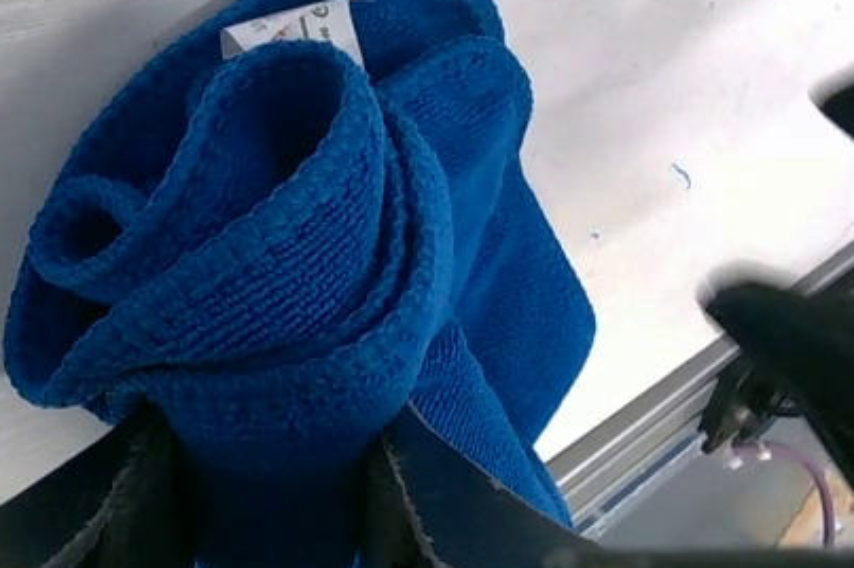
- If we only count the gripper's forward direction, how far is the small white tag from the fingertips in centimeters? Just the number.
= 3.5
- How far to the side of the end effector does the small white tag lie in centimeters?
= 0.7 right
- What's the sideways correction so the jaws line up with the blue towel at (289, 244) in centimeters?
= 0.3 right
